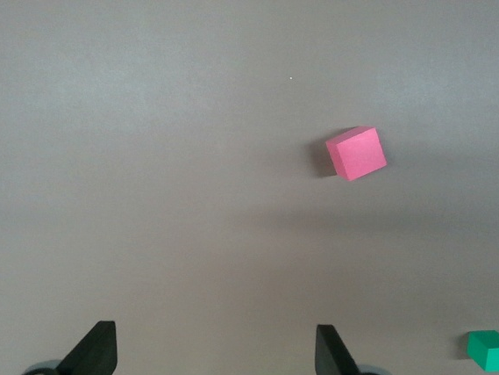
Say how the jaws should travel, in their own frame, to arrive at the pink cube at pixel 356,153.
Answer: 18.1 centimetres right / 12.2 centimetres up / 33.8 centimetres forward
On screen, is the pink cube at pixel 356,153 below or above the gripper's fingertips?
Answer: above
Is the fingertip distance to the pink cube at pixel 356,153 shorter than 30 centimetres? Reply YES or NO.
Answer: NO
